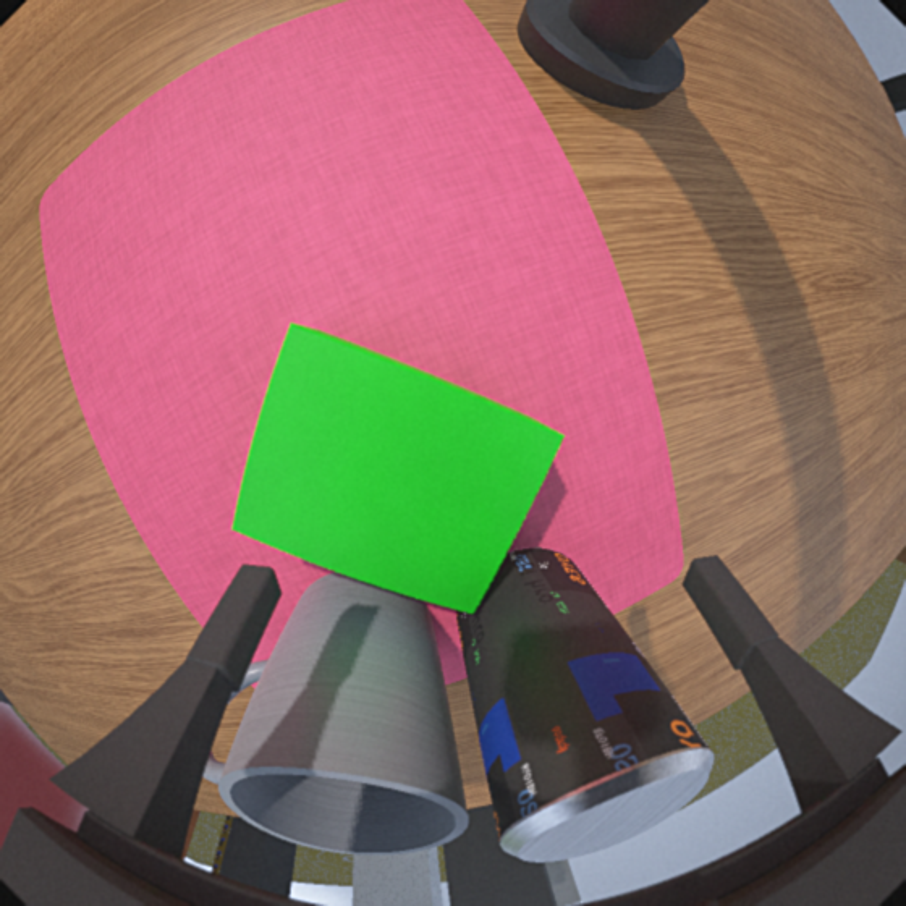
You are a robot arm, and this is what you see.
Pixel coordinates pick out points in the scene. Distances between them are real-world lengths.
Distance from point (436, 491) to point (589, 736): 9 cm
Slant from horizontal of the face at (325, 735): 90°
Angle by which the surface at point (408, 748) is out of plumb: 0°
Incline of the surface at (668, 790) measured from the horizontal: 0°
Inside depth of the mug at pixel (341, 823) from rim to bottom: 10 cm
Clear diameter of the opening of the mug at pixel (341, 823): 7 cm
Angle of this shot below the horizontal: 74°
